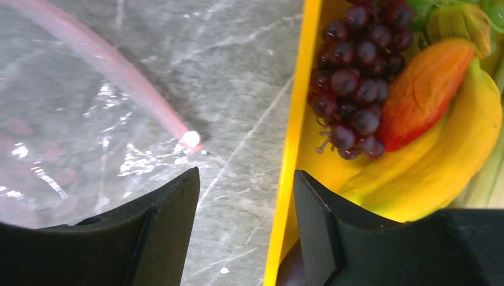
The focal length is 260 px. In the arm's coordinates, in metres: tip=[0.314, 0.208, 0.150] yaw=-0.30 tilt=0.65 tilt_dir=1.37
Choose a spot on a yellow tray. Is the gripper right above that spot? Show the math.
Yellow tray: at (331, 170)
Spot straight below the gripper: (261, 129)
Offset right in the image ≈ 0.079 m
Offset up in the image ≈ -0.045 m
Image right, in the arm's axes = (cos(yaw), sin(yaw)) = (cos(-0.30), sin(-0.30)) = (0.955, -0.296)
Image up, in the arm's axes = (-sin(yaw), cos(yaw)) = (0.296, 0.955)
Move = offset right * image right + offset up * image up = 0.079 * (0.955, -0.296) + (-0.045) * (0.296, 0.955) = (0.062, -0.066) m
Goal = tip + move = (0.314, 0.208) + (0.062, -0.066) = (0.376, 0.142) m
Distance to move = sqrt(0.062^2 + (-0.066)^2) = 0.091 m
Lined up (within 0.02 m)? 0.091 >= 0.02, so no
